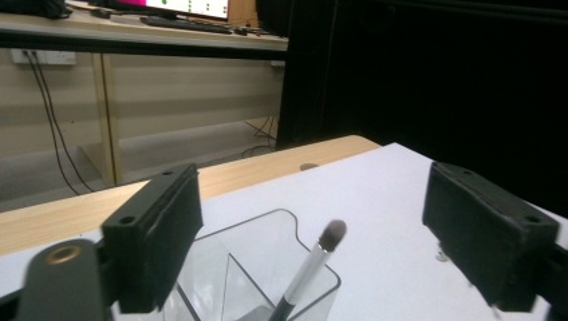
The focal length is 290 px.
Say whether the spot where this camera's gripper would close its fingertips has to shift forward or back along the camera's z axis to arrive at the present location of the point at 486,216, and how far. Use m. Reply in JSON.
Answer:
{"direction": "back", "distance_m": 0.045}

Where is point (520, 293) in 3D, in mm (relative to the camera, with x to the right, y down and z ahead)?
(53, 30, 65)

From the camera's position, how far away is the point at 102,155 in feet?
4.49

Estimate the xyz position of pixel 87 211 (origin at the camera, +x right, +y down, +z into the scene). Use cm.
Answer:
(-23.1, 6.1, 34.0)

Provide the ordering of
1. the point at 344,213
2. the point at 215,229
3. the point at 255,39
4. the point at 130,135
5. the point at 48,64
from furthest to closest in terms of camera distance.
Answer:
the point at 255,39 > the point at 130,135 > the point at 48,64 > the point at 344,213 > the point at 215,229

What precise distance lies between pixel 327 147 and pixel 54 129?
44.28 inches

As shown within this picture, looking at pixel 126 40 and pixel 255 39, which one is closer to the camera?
pixel 126 40

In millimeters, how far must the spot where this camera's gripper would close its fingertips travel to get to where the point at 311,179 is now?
341

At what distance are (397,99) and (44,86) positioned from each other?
1.38 meters

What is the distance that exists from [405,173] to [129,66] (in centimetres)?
123.5

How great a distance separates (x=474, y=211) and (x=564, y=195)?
3.752 feet

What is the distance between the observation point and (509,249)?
63 mm

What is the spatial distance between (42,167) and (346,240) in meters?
1.69

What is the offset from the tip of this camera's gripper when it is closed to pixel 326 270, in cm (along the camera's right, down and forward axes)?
(1.6, 6.1, 6.7)

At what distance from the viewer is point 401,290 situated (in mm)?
288

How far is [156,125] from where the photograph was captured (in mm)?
1464

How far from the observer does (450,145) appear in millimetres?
1116

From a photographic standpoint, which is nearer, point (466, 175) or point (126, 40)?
point (466, 175)

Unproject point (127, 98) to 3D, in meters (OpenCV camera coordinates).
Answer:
(-0.709, -0.284, 1.312)

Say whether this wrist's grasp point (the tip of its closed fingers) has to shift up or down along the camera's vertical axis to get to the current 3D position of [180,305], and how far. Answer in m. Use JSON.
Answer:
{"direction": "down", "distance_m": 0.061}

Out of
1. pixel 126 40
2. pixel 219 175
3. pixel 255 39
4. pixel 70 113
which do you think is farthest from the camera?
pixel 255 39

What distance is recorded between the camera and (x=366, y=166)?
0.53 meters

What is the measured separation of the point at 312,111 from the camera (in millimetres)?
1569

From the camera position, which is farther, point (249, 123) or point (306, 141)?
point (249, 123)

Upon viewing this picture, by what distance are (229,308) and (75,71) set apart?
1286 millimetres

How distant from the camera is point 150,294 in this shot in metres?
0.07

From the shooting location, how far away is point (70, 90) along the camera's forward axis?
1.13m
